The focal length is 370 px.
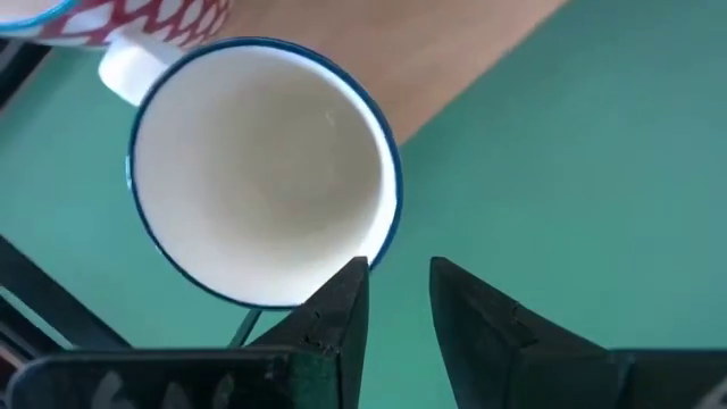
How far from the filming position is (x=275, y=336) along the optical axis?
0.062 metres

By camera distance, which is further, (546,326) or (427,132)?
(427,132)

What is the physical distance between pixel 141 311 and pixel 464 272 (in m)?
0.291

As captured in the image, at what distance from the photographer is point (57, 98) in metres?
0.246

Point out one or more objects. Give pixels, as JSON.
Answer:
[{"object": "blue-rimmed mug", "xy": [264, 172]}]

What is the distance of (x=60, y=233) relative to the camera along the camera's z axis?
0.898 feet

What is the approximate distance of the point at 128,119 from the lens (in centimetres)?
24.9

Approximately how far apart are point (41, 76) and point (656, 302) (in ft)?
1.530

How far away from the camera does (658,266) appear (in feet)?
0.882

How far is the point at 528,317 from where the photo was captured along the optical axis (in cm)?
6.9

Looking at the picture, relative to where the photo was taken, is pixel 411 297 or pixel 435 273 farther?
pixel 411 297

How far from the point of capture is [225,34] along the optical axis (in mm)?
194

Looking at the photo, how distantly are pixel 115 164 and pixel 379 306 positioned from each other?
0.715 feet

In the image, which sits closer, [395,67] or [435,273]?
[435,273]

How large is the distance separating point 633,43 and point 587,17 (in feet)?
0.112

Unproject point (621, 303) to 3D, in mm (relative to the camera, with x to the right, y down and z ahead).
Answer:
(195, 73, 278)

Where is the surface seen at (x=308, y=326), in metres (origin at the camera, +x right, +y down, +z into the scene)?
(-0.010, 0.021, 0.065)

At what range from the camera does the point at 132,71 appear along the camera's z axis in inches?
5.05
